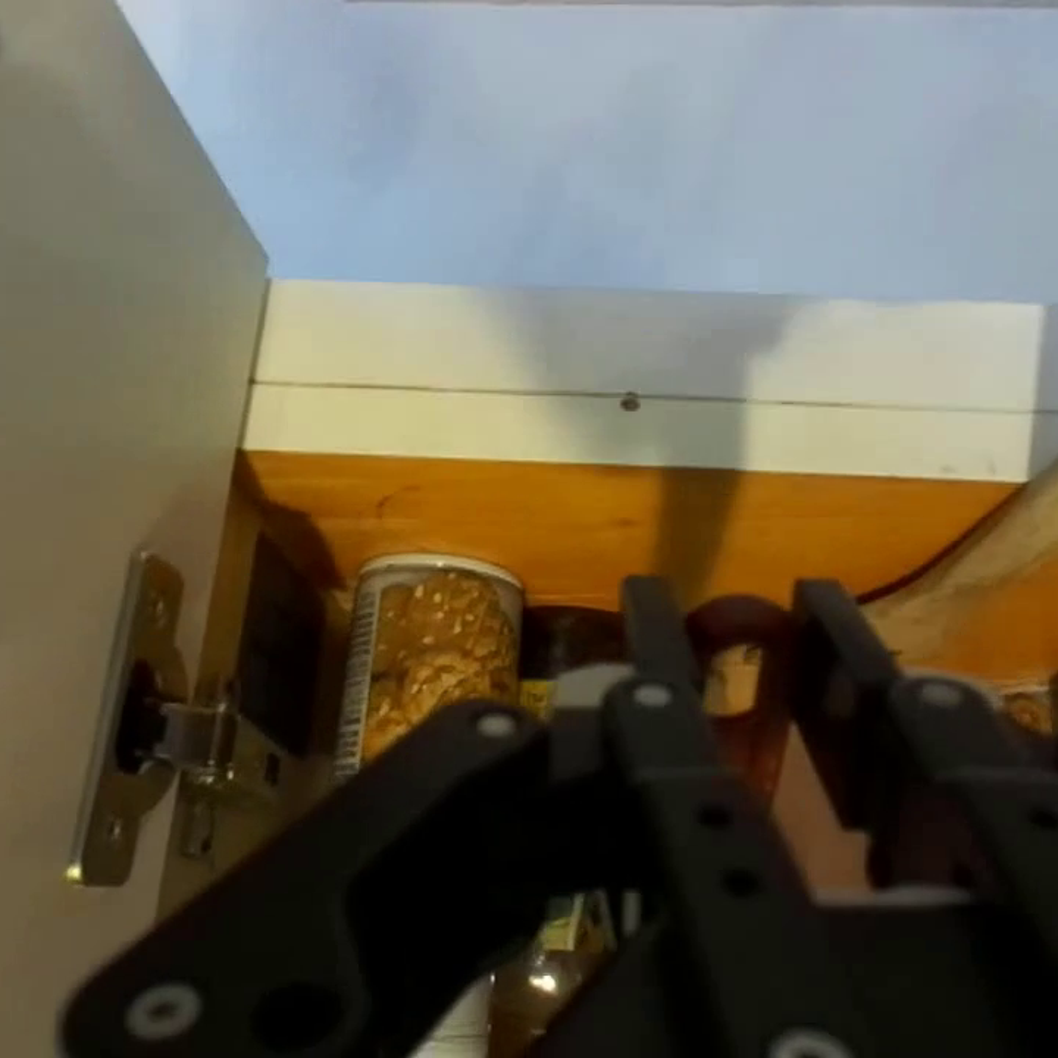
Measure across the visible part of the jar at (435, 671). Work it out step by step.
True span ≈ 5.2 cm
Edge pixels: (347, 662), (517, 680)
Apparent span = √((517 − 347)² + (680 − 662)²) = 171 px
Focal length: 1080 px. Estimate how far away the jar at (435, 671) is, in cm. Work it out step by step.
Distance from the camera = focal length × true span ÷ apparent span = 1080 × 5.2 ÷ 171 = 32.8 cm
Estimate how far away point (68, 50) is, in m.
0.18
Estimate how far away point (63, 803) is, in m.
0.18
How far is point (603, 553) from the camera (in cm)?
31.6
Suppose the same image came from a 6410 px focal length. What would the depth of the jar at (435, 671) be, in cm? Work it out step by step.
Distance from the camera = focal length × true span ÷ apparent span = 6410 × 5.2 ÷ 171 = 194.9 cm
